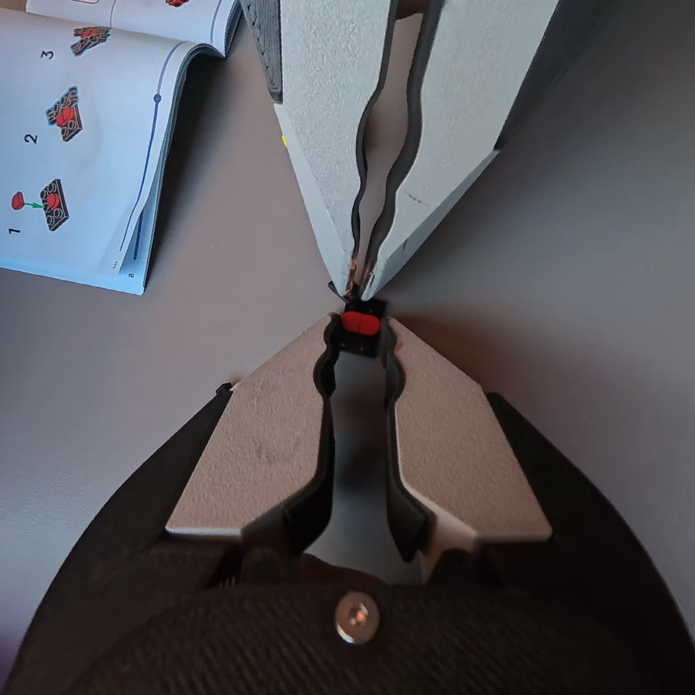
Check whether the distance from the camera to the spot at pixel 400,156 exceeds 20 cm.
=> No.
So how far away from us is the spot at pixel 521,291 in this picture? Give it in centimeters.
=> I'd say 15.7 cm.
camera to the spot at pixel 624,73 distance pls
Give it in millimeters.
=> About 180 mm from the camera.
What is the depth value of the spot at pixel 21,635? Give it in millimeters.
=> The spot at pixel 21,635 sits about 133 mm away.
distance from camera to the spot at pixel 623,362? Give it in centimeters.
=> Maybe 14.8 cm.
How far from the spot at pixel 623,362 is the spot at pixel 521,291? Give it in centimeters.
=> Around 4.9 cm.
